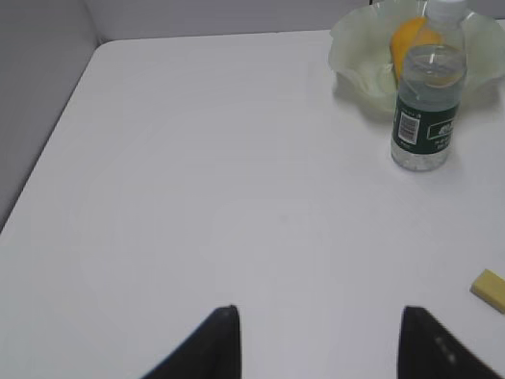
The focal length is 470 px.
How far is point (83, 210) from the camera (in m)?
0.48
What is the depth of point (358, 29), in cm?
59.9
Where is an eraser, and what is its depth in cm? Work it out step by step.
Location: (491, 288)
Edge pixels: (486, 302), (502, 279)
Size in pixels = sqrt((502 - 486)**2 + (302 - 279)**2) = 28 px
True size ~ 2.3 cm
Depth = focal length * true size / size in pixels = 470 * 2.3 / 28 = 38.6 cm
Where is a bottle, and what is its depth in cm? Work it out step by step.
Location: (433, 77)
Edge pixels: (400, 76), (462, 90)
Size in pixels = sqrt((462 - 400)**2 + (90 - 76)**2) = 64 px
True size ~ 5.6 cm
Depth = focal length * true size / size in pixels = 470 * 5.6 / 64 = 41.1 cm
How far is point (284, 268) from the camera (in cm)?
42.0
